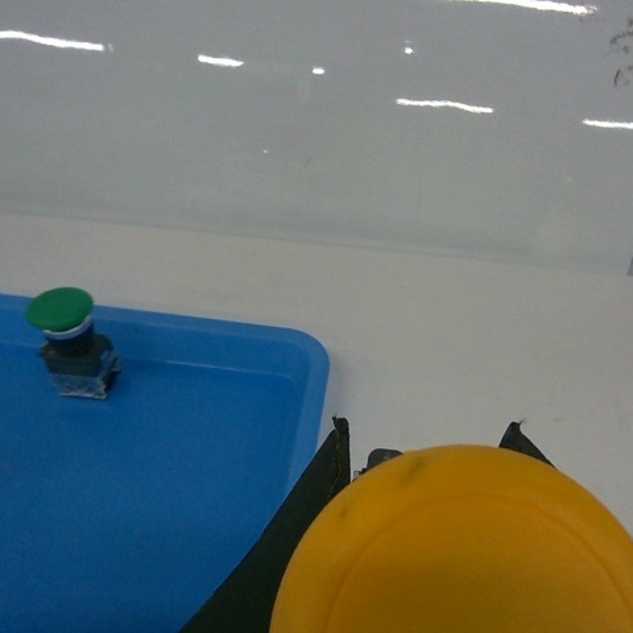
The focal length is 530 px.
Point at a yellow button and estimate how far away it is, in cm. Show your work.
Location: (474, 547)
Edges: (302, 539), (632, 539)
Apparent span = 632 − 302 = 330 px
True span ≈ 4.2 cm
Depth = focal length × true span ÷ apparent span = 530 × 4.2 ÷ 330 = 6.7 cm
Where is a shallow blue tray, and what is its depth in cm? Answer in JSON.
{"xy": [143, 488], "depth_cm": 31.9}
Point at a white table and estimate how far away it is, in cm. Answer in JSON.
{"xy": [497, 356], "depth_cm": 44.6}
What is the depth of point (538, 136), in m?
0.523
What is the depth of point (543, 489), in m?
0.069
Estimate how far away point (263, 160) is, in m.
0.526
